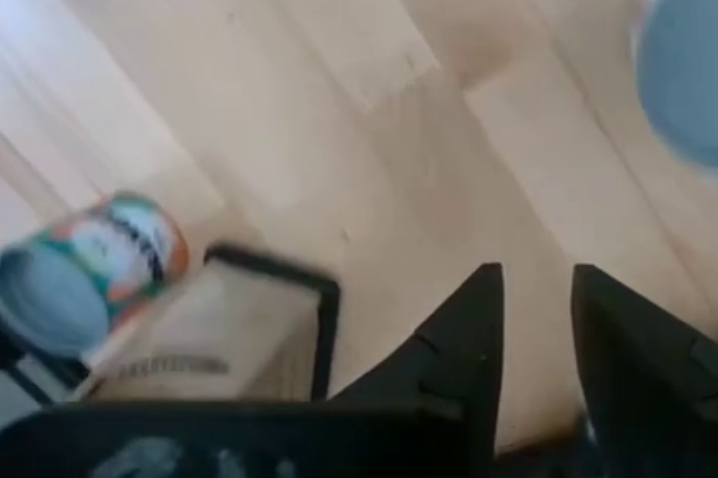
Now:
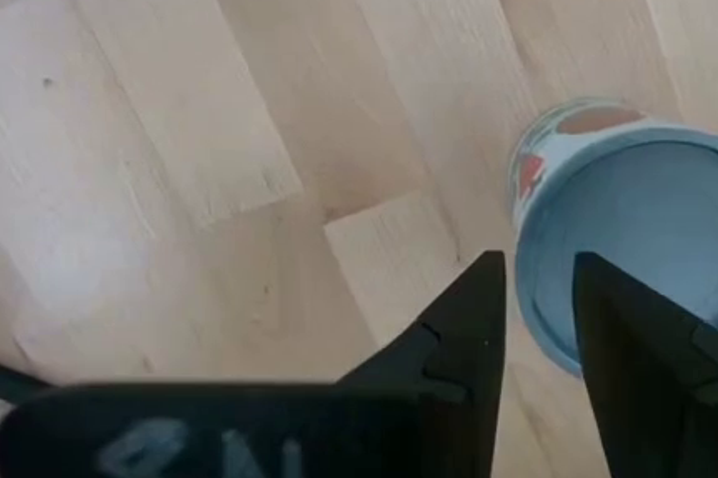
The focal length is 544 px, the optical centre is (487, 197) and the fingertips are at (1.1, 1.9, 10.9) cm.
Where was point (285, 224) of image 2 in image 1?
[429, 92]
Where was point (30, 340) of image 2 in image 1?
[261, 225]
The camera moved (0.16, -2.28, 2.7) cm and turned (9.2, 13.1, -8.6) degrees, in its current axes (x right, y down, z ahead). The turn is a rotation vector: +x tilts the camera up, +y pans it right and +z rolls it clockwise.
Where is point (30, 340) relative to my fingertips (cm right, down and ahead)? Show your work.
Match in image 1: (261, 225)
Lens distortion: small
Without the rotation = (261, 225) rotated by (-9.2, -13.1, 8.6) degrees = (82, 274)
Parallax in y = 274 - 340 = -66 px
Pixels from centre = 274 - 197 = 77 px
Depth = (focal length * move down - pixels from centre * move ahead) / parallax = (544 * (-2.28) - 77 * 2.7) / (-66) = (-1240.32 - 207.9) / (-66) = -1448.22 / (-66) = 21.9 cm
Right of the camera: about -18.7 cm
Down from the camera: about 5.9 cm
From the fingertips = (right, down, depth) - fingertips = (-18.7, 5.9, 21.9) - (1.1, 1.9, 10.9) = (-19.8, 4.0, 11.0) cm
Between the fingers? no
